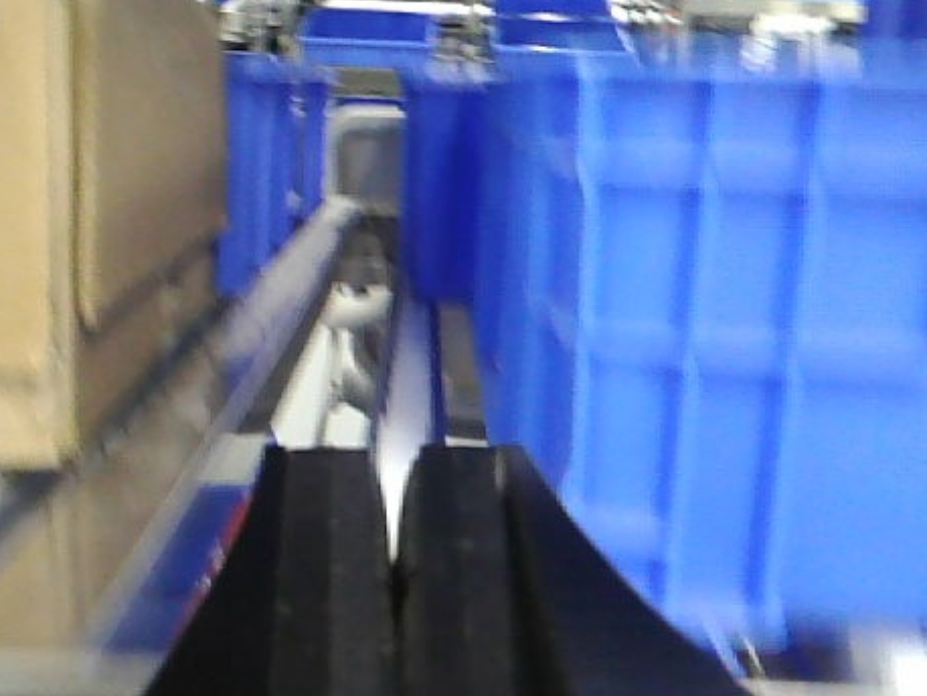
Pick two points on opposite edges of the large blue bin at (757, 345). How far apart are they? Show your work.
Actual span ~ 16.4 cm
Opposite edges: (757, 73), (757, 632)
Apparent span = 632 - 73 = 559 px
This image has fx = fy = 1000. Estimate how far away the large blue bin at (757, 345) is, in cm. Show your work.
Depth = focal length * actual span / apparent span = 1000 * 16.4 / 559 = 29.3 cm
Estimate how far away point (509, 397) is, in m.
0.39
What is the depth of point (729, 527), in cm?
29.9
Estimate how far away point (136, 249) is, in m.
0.47
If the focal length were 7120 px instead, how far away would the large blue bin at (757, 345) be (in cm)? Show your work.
Depth = focal length * actual span / apparent span = 7120 * 16.4 / 559 = 208.9 cm
